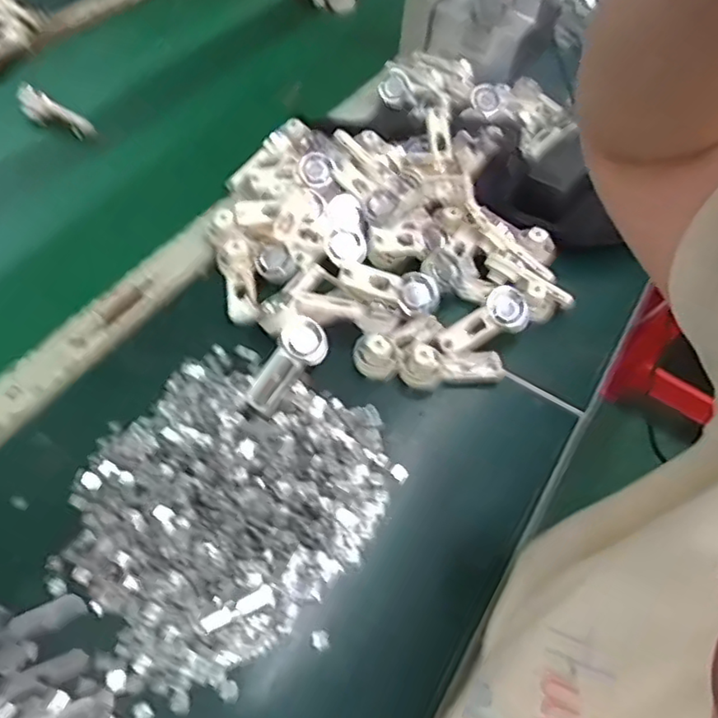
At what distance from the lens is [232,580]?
1.491ft

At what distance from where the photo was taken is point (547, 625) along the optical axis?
0.288 metres

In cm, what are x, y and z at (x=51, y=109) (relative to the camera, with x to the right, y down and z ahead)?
(-32.3, -26.2, 64.7)

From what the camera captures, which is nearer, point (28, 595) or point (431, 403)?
point (28, 595)

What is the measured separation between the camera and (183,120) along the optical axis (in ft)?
2.430

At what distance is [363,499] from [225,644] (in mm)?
147

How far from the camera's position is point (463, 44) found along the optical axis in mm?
831

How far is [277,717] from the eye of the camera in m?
0.410

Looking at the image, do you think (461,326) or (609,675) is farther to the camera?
(461,326)

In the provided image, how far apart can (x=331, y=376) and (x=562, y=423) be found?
217mm

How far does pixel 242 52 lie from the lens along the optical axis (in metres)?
0.735

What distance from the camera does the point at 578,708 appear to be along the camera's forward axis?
270 mm

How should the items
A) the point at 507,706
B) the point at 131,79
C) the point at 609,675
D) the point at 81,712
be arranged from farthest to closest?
1. the point at 131,79
2. the point at 81,712
3. the point at 507,706
4. the point at 609,675

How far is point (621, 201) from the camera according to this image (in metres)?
0.305

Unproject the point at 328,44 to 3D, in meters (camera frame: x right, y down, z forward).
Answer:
(-0.040, -0.408, 0.799)

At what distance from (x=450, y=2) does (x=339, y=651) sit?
812 millimetres

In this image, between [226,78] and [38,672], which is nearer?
[38,672]

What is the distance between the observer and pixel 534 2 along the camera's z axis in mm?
813

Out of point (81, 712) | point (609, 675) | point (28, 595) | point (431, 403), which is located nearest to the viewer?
point (609, 675)

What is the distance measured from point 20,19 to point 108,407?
43.9 centimetres

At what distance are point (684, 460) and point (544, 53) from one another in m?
0.780

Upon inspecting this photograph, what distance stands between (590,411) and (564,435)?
3.3cm

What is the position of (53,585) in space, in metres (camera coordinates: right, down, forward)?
(-0.219, 0.163, 0.443)
